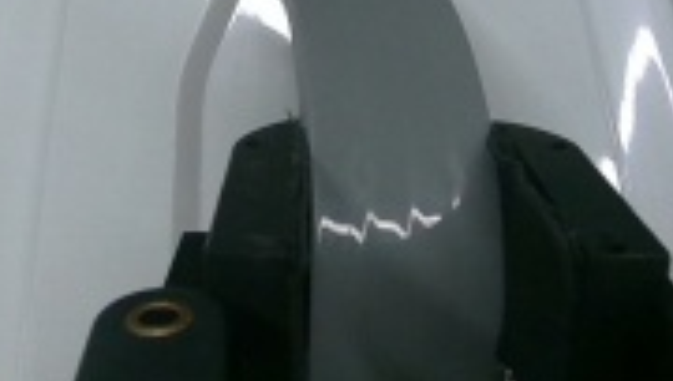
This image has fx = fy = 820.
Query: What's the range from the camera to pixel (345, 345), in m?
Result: 0.088 m
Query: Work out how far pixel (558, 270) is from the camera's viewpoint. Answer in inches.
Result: 3.0 in
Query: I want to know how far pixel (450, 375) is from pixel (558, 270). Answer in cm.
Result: 2.0 cm
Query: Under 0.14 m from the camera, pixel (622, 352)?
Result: yes
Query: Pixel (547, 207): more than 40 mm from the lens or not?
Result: yes
